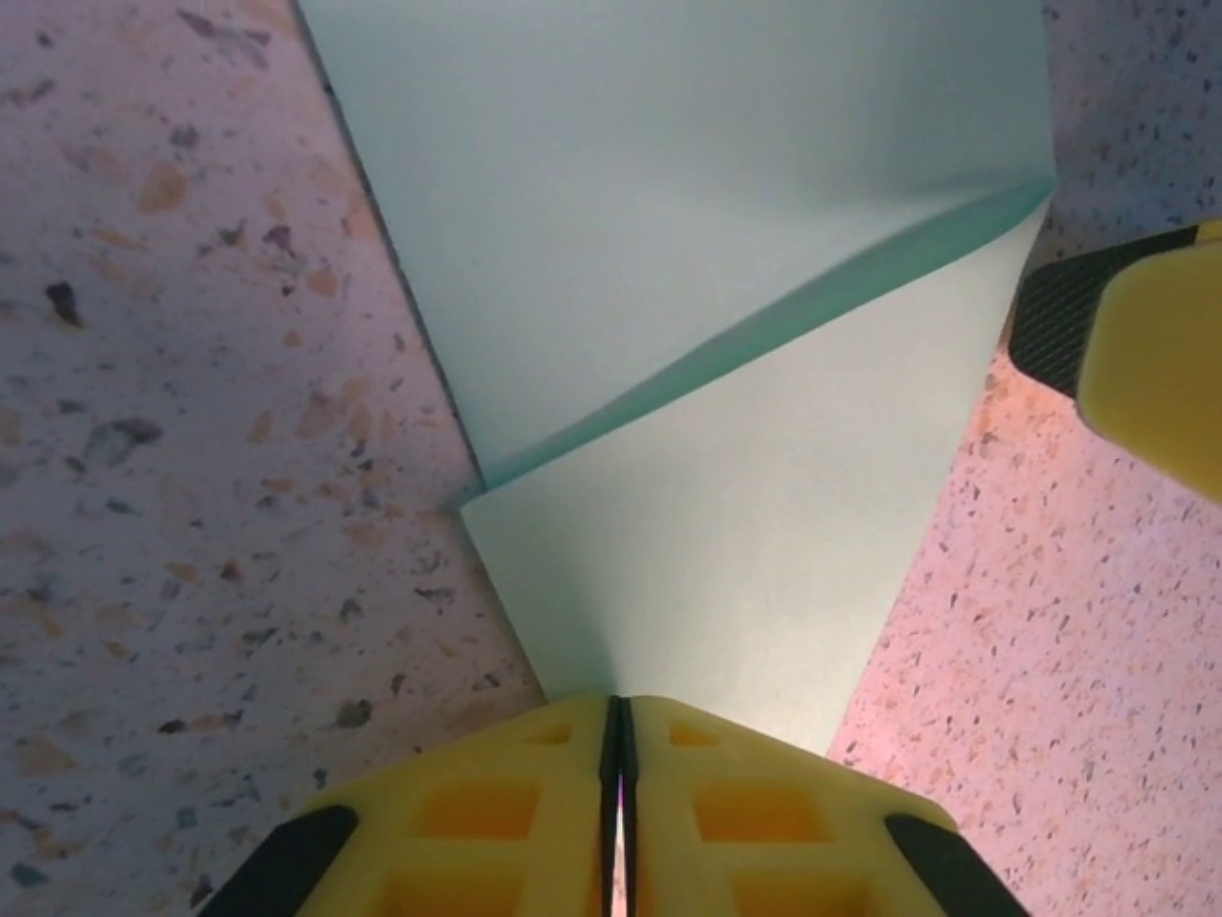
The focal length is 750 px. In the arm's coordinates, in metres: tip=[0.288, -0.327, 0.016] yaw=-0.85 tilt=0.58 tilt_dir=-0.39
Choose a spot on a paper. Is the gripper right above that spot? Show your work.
Paper: pixel (707, 249)
Where the gripper would land: (603, 713)
Error right in the image ≈ 0.015 m
Error up in the image ≈ 0.059 m
Image right, in the arm's axes = (cos(yaw), sin(yaw)) = (cos(-0.85), sin(-0.85)) = (0.660, -0.751)
Image up, in the arm's axes = (-sin(yaw), cos(yaw)) = (0.751, 0.660)
Move = error right × image right + error up × image up = 0.015 × (0.660, -0.751) + 0.059 × (0.751, 0.660) = (0.054, 0.028) m
Target = tip + move = (0.288, -0.327) + (0.054, 0.028) = (0.342, -0.299) m
Length of the move = √(0.054² + 0.028²) = 0.061 m
Lined up (within 0.02 m)? 0.061 ≥ 0.02, so no
